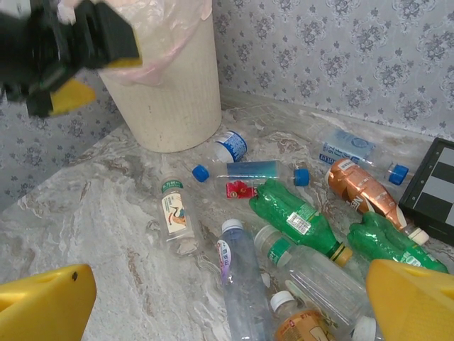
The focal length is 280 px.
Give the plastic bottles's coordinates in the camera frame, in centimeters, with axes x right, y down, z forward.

(9.5, 6.5, 39.3)

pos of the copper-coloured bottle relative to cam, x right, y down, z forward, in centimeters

(20.3, 3.0, 41.6)

